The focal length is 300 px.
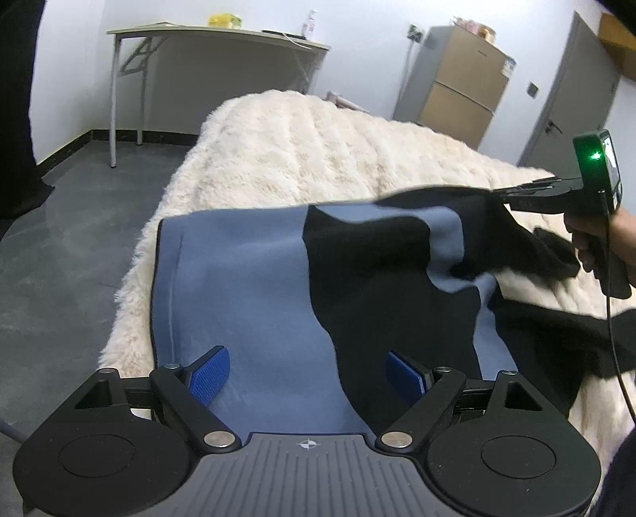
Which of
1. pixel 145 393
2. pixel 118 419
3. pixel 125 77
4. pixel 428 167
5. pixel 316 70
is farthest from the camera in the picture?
pixel 125 77

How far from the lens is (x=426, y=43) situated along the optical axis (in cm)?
115.7

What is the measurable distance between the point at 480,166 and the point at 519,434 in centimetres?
75.0

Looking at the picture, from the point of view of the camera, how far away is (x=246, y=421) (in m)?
0.133

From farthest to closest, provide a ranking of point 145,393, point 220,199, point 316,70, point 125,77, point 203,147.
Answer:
point 125,77 > point 316,70 > point 203,147 > point 220,199 > point 145,393

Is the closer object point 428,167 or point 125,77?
point 428,167

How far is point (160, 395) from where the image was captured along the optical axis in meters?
0.081

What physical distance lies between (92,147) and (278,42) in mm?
1347

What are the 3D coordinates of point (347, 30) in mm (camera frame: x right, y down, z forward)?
(218, -1394, 1180)

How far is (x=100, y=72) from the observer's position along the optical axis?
1151 millimetres

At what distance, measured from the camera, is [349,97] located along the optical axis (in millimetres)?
1473

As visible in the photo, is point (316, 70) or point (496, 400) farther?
point (316, 70)

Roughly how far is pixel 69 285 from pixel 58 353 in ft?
0.840

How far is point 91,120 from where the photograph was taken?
1.351 metres

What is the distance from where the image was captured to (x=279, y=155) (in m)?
0.375

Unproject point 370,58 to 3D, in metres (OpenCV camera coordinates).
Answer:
(0.355, -1.276, 1.304)

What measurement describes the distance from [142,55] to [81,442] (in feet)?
5.927

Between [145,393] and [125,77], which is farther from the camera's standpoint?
[125,77]

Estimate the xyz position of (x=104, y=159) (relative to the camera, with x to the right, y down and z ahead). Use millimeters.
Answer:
(-1172, -725, 1320)

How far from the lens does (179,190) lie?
303 millimetres

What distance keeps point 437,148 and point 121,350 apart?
0.924 meters

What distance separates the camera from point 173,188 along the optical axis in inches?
12.16

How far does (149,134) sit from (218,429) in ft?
6.536
